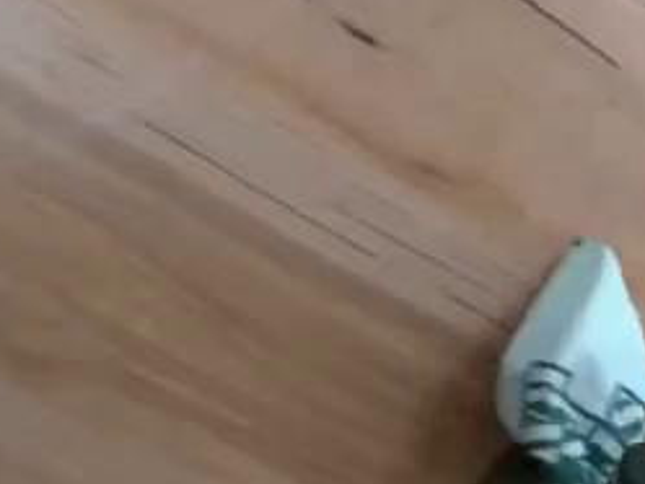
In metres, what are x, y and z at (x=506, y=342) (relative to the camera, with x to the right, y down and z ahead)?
(0.023, 0.013, 0.105)

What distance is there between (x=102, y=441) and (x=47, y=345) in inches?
0.53

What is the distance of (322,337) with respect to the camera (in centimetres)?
10.6

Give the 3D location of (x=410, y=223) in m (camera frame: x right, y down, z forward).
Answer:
(0.011, -0.002, 0.102)

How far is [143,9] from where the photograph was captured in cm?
9.9

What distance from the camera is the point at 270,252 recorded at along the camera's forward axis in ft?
0.340

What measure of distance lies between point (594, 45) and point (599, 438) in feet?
0.157

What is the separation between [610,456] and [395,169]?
4.5cm

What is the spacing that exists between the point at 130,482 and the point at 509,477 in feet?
0.161

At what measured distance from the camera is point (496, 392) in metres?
0.106

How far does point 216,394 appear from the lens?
0.108 metres

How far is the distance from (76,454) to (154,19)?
0.173 ft

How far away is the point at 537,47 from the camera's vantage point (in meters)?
0.097

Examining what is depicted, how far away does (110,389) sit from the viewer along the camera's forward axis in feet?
0.355

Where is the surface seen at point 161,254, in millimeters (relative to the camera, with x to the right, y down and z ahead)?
(-18, 2, 104)

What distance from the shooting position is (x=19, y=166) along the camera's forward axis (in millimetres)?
103

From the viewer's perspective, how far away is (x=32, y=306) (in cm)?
10.6

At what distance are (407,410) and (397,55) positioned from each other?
44 mm
